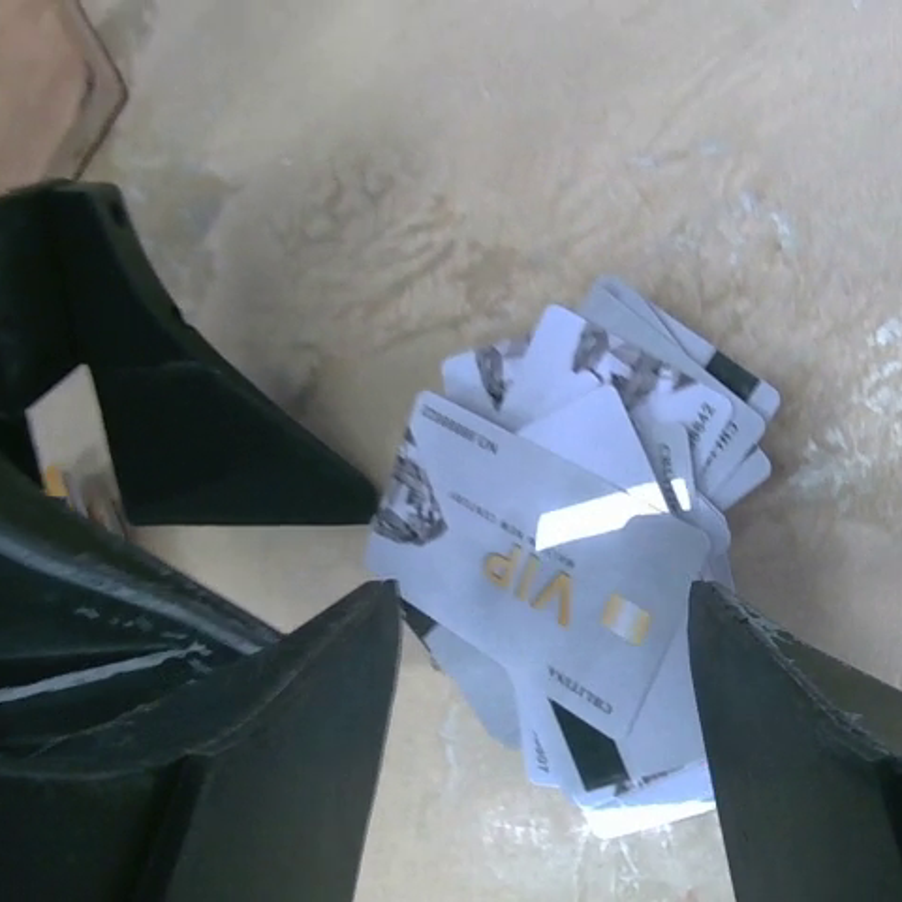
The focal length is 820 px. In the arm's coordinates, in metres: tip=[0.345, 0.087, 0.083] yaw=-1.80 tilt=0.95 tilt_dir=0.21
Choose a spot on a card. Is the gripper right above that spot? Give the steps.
Card: at (538, 562)
Going straight down, the gripper lands at: (637, 580)
Error right in the picture ≈ -0.025 m
Error up in the picture ≈ 0.002 m
Picture right, in the arm's axes = (cos(yaw), sin(yaw)) = (cos(-1.80), sin(-1.80)) = (-0.227, -0.974)
Picture up, in the arm's axes = (-sin(yaw), cos(yaw)) = (0.974, -0.227)
Move = error right × picture right + error up × picture up = -0.025 × (-0.227, -0.974) + 0.002 × (0.974, -0.227) = (0.008, 0.024) m
New position = tip + move = (0.345, 0.087) + (0.008, 0.024) = (0.353, 0.111) m
Distance to move = √(0.008² + 0.024²) = 0.025 m
Lined up (within 0.02 m)? 0.025 ≥ 0.02, so no
